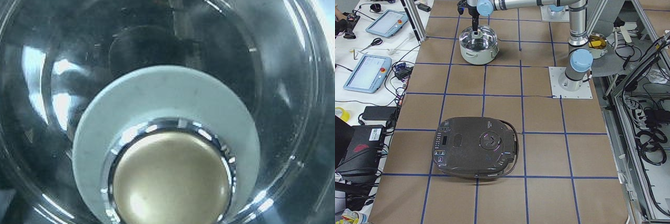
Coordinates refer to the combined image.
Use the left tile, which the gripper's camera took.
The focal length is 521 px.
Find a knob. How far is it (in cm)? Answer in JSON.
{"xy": [173, 184], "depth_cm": 16.0}
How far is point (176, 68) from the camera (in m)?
0.17
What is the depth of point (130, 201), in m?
0.16
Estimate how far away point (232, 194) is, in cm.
16.5
